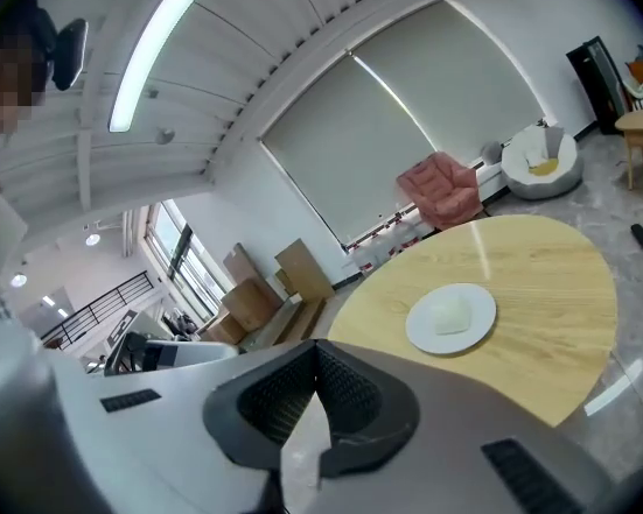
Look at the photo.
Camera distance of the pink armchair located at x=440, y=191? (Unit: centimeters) The pink armchair located at x=440, y=191 sits about 160.0 cm away.
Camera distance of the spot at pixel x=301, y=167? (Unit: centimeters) The spot at pixel x=301, y=167 sits about 223.9 cm away.
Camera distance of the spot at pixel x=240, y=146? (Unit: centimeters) The spot at pixel x=240, y=146 sits about 226.4 cm away.
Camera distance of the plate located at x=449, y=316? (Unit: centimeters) The plate located at x=449, y=316 sits about 24.1 cm away.
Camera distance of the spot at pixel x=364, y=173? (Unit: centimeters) The spot at pixel x=364, y=173 sits about 203.9 cm away.
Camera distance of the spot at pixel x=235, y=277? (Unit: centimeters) The spot at pixel x=235, y=277 sits about 290.3 cm away.
